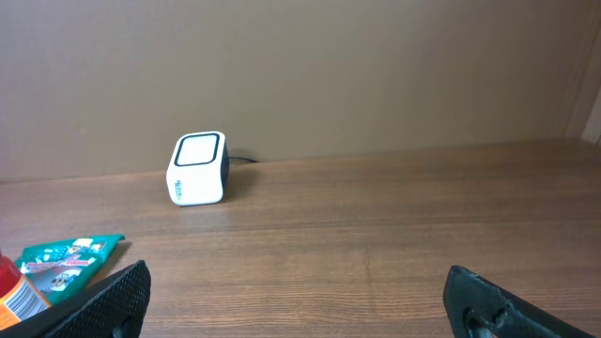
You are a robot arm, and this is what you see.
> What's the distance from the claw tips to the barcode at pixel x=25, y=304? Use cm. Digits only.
23.0
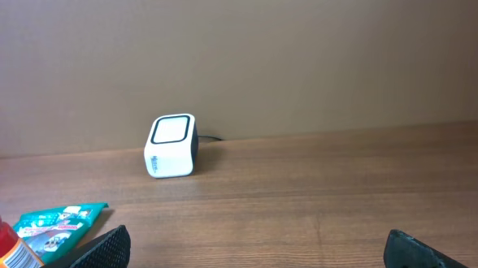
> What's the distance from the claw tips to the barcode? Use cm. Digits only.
23.0
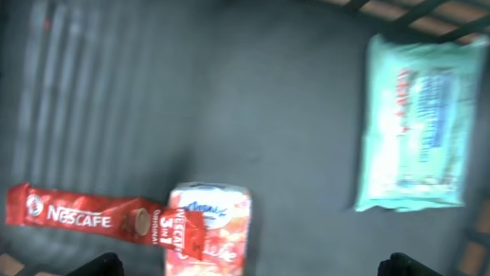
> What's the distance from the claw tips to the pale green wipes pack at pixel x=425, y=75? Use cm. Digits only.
17.6
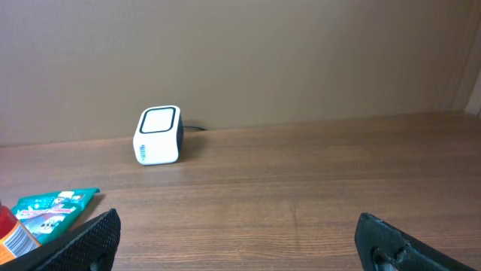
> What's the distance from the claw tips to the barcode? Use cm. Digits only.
23.0
